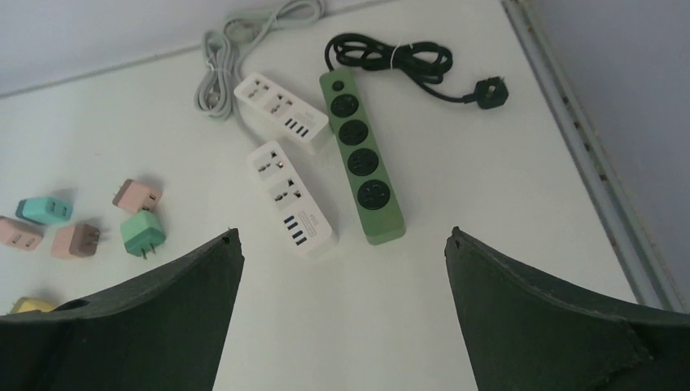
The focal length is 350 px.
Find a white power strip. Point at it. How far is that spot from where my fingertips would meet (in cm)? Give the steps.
Where the fingertips would meet: pixel (344, 235), depth ≈ 14.9 cm
White power strip: pixel (290, 114), depth ≈ 46.6 cm
Ahead = object depth - fingertip depth = 46.6 - 14.9 = 31.7 cm
Right of the fingertips ≈ -7.4 cm
Down from the fingertips ≈ -12.5 cm
Distance = √(ahead² + right² + down²) = √(31.7² + (-7.4)² + (-12.5)²) = 34.9 cm
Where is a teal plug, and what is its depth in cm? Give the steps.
Pixel: (142, 232)
Opposite edges: (130, 217), (154, 252)
Span in pixels = √((154 - 130)² + (252 - 217)²) = 42 px
Physical span ≈ 5.4 cm
Distance = focal length · physical span / span in pixels = 350 · 5.4 / 42 = 45.0 cm
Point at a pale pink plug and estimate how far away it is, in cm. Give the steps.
Pixel: (20, 236)
Opposite edges: (15, 247), (22, 222)
Span in pixels = √((22 - 15)² + (247 - 222)²) = 26 px
Physical span ≈ 3.4 cm
Distance = focal length · physical span / span in pixels = 350 · 3.4 / 26 = 45.8 cm
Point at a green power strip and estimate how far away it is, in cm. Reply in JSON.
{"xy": [382, 220], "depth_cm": 38.4}
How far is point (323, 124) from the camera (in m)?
0.449
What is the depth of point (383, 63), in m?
0.493
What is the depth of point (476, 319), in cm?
11.5
